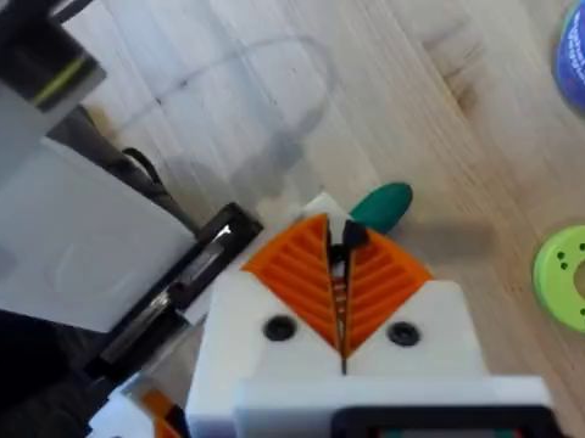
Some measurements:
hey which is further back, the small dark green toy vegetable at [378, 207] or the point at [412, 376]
small dark green toy vegetable at [378, 207]
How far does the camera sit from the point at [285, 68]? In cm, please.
39.4
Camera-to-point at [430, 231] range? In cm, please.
37.6
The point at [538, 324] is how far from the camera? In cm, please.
36.3
